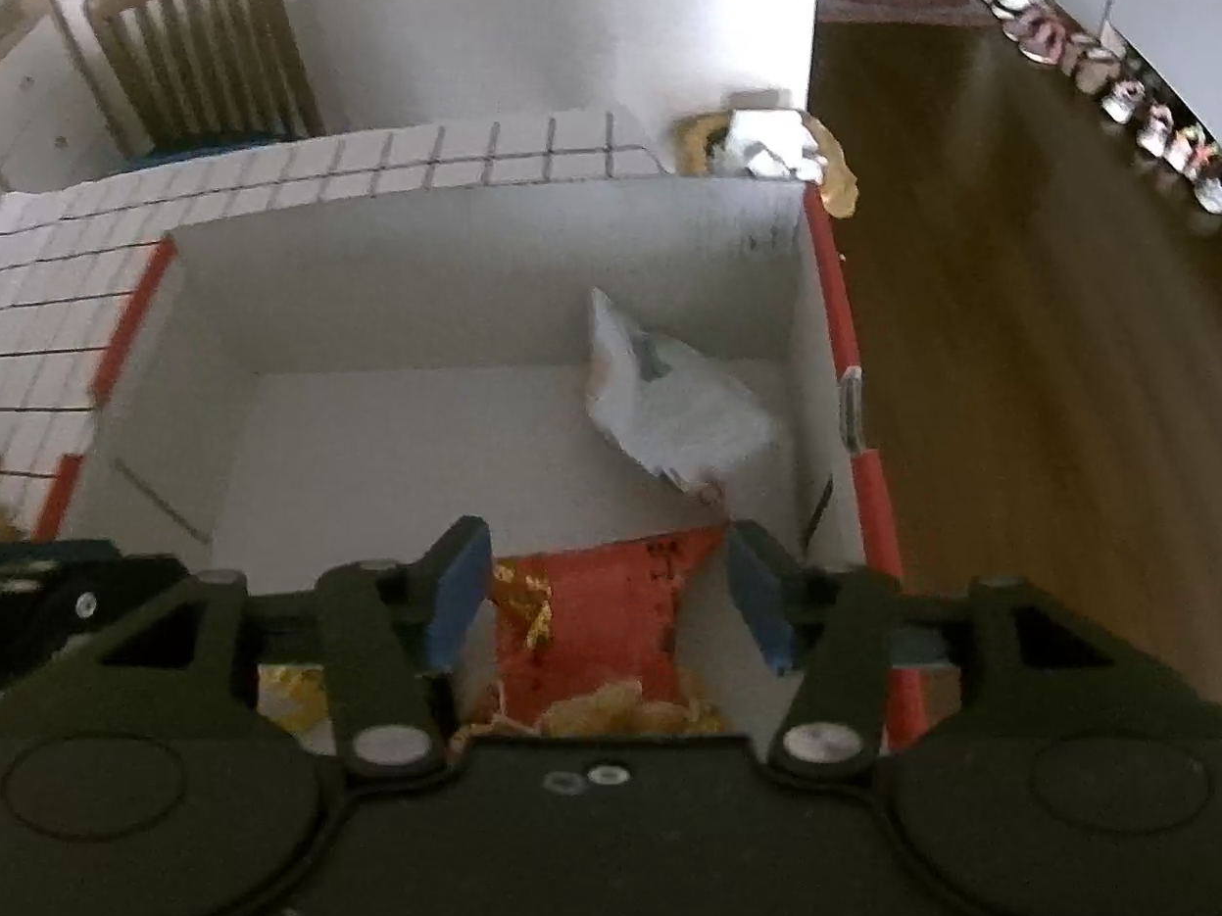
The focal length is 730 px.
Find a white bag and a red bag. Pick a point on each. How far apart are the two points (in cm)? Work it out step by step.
White bag: at (676, 413), depth ≈ 28.1 cm
Red bag: at (598, 629), depth ≈ 21.0 cm
Gap in the image plane ≈ 6.7 cm
Depth gap = 28.1 - 21.0 = 7.1 cm
Straight-line distance = sqrt(gap in the image plane^2 + depth gap^2) = sqrt(6.7^2 + 7.1^2) = 9.8 cm
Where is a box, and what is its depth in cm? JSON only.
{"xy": [480, 247], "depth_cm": 28.8}
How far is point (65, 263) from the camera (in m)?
0.442
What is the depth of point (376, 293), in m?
0.307
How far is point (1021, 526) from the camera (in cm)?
102.9
